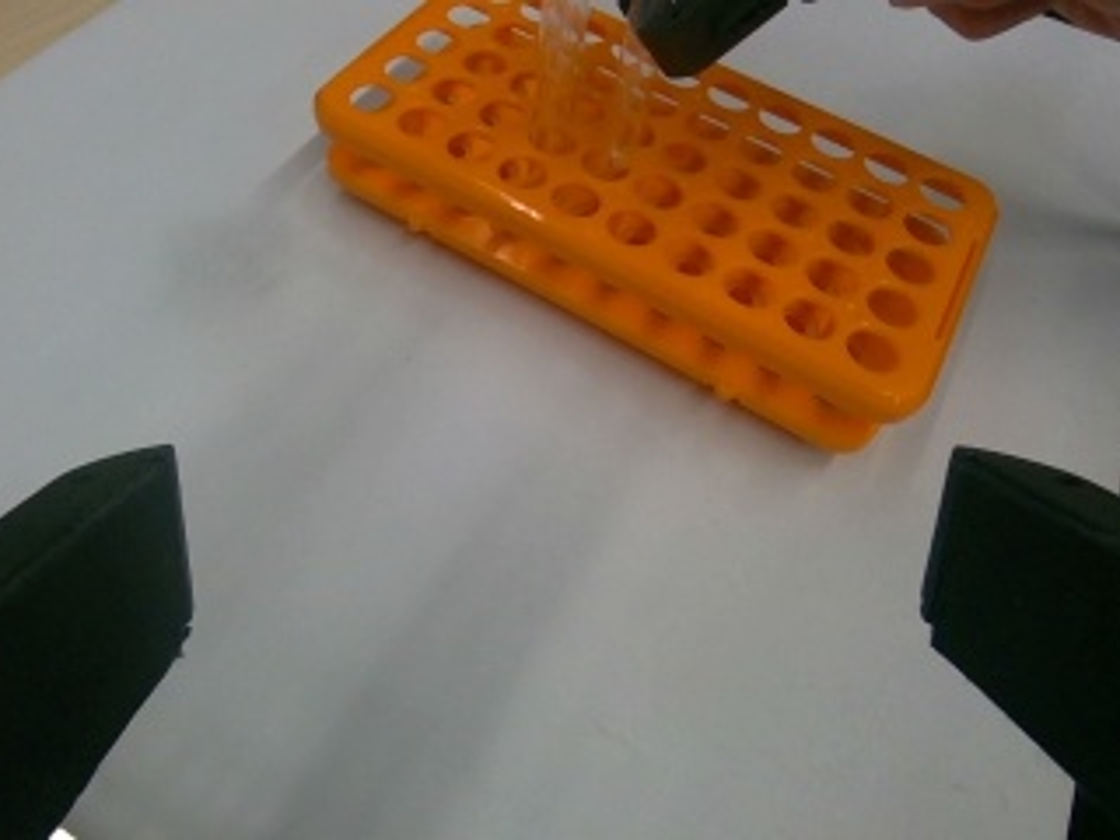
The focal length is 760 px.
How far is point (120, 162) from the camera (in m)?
0.33
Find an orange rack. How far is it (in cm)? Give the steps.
Position in the image: (768, 253)
Opposite edges: (351, 65), (950, 337)
Size in pixels = sqrt((950 - 351)^2 + (337 - 65)^2) = 658 px
Actual size ≈ 24.0 cm
Distance = focal length * actual size / size in pixels = 760 * 24.0 / 658 = 27.7 cm
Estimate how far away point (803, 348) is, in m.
0.24
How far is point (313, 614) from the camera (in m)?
0.24
